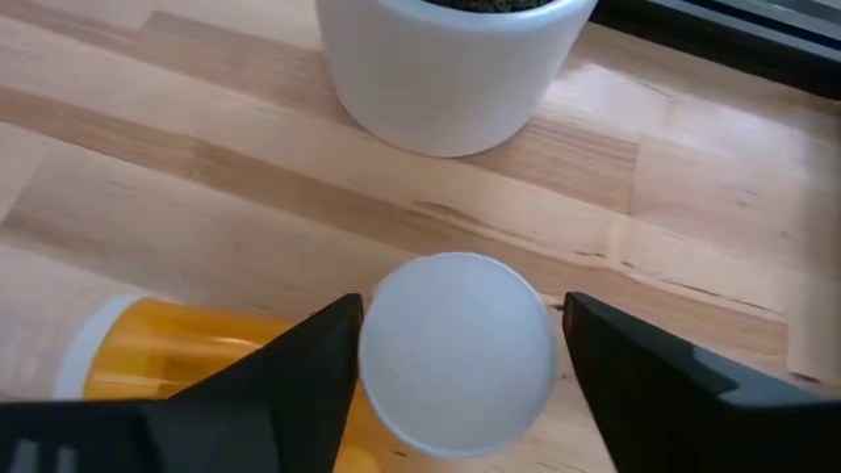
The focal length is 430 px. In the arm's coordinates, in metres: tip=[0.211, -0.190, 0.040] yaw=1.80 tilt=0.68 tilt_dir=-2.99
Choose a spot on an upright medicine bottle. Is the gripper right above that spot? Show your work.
Upright medicine bottle: pixel (457, 355)
Where the gripper would land: (470, 307)
Error right in the image ~ -0.005 m
Error up in the image ~ -0.013 m
Image right, in the arm's axes = (cos(yaw), sin(yaw)) = (cos(1.80), sin(1.80)) = (-0.227, 0.974)
Image up, in the arm's axes = (-sin(yaw), cos(yaw)) = (-0.974, -0.227)
Move = error right * image right + error up * image up = -0.005 * (-0.227, 0.974) + (-0.013) * (-0.974, -0.227) = (0.014, -0.002) m
Goal = tip + move = (0.211, -0.190) + (0.014, -0.002) = (0.225, -0.192) m
Distance to move = sqrt(0.014**2 + (-0.002)**2) = 0.014 m
Lined up (within 0.02 m)? 0.014 < 0.02, so yes
